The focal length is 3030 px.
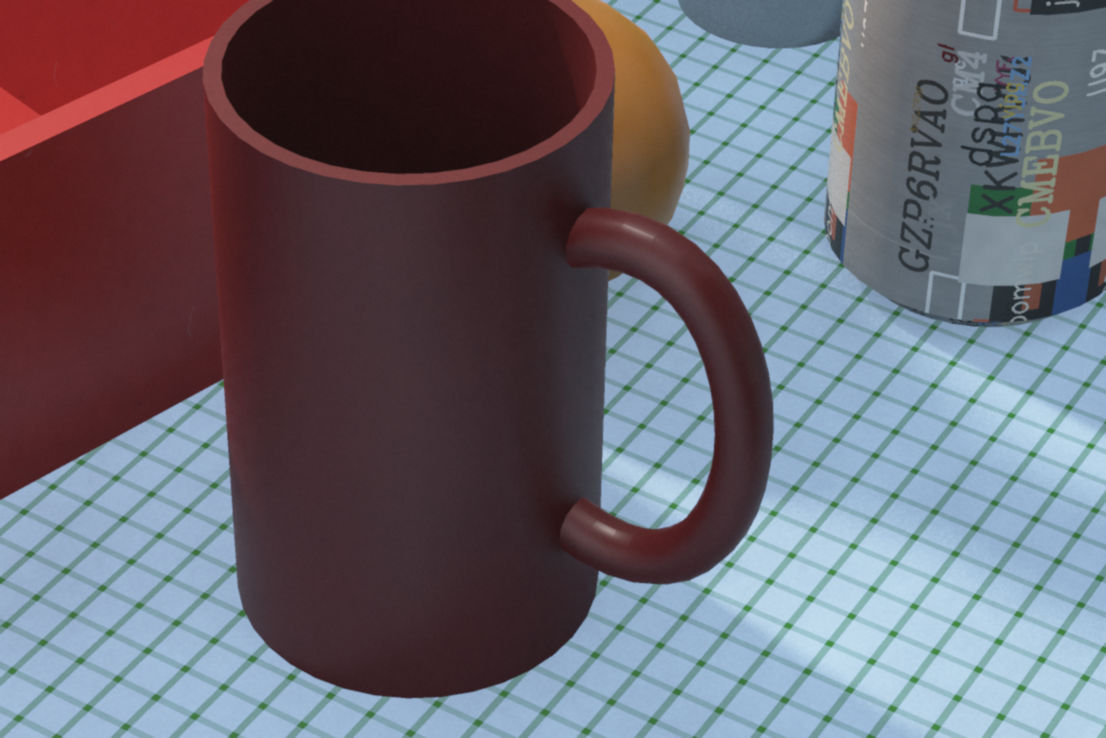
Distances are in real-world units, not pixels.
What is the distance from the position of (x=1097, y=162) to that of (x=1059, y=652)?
10.5cm

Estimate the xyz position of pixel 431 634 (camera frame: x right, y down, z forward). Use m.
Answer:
(-0.021, 0.047, 0.532)

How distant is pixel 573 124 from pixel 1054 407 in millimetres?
164

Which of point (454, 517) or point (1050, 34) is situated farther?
point (1050, 34)

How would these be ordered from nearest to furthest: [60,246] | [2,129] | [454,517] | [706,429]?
[454,517] < [60,246] < [706,429] < [2,129]

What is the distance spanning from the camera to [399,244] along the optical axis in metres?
0.478

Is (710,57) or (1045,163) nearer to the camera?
(1045,163)

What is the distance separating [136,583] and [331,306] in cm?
10.0

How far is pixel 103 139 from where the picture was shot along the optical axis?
0.554 m

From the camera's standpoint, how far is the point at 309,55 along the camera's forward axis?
1.722 feet

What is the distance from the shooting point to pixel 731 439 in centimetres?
49.7

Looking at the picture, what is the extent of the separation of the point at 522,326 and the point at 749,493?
0.157 ft

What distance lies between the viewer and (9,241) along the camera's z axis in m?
0.550

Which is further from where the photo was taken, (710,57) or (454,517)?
(710,57)

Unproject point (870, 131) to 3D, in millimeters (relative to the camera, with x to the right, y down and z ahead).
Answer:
(64, -48, 607)

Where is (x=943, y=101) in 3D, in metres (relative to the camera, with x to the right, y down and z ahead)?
(0.076, -0.052, 0.589)

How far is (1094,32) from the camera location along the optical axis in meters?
0.578

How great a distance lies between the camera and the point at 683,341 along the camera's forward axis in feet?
2.041

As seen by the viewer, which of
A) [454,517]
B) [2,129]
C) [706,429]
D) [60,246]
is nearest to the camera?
[454,517]

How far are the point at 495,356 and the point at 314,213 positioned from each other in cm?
4.1

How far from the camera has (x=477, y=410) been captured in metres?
0.502

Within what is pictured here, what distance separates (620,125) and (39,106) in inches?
5.96

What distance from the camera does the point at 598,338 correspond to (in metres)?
0.520
